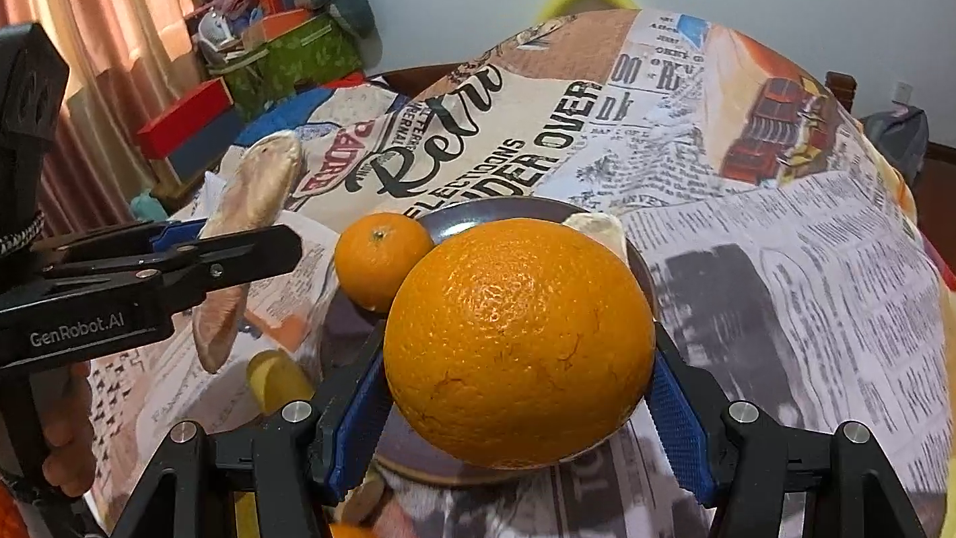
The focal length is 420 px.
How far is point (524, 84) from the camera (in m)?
0.506
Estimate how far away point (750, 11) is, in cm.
109.0
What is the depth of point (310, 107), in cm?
95.1
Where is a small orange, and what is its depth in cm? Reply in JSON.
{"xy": [380, 246], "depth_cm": 22.7}
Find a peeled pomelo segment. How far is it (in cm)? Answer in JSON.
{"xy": [253, 198], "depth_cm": 13.5}
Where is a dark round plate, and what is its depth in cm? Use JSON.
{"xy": [402, 450], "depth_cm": 17.4}
